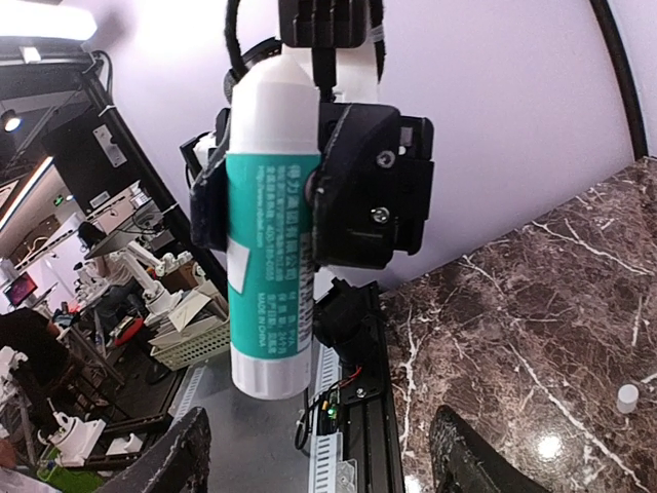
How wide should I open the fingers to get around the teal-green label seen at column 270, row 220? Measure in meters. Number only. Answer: 0.02
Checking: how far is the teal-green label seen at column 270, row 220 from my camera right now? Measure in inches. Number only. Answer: 3
